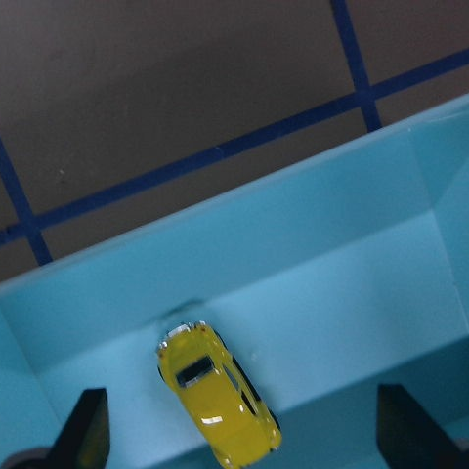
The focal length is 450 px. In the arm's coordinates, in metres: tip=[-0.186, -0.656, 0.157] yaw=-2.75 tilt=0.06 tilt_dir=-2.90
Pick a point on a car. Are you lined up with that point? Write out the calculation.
Car: pixel (198, 368)
Where the gripper would land: (212, 298)
Error right in the image ~ -0.011 m
Error up in the image ~ -0.038 m
Image right, in the arm's axes = (cos(yaw), sin(yaw)) = (cos(-2.75), sin(-2.75)) = (-0.924, -0.382)
Image up, in the arm's axes = (-sin(yaw), cos(yaw)) = (0.382, -0.924)
Move = error right * image right + error up * image up = -0.011 * (-0.924, -0.382) + (-0.038) * (0.382, -0.924) = (-0.004, 0.039) m
Goal = tip + move = (-0.186, -0.656) + (-0.004, 0.039) = (-0.190, -0.617) m
Distance to move = sqrt((-0.004)**2 + 0.039**2) = 0.039 m
Lined up (within 0.02 m)? 0.039 >= 0.02, so no
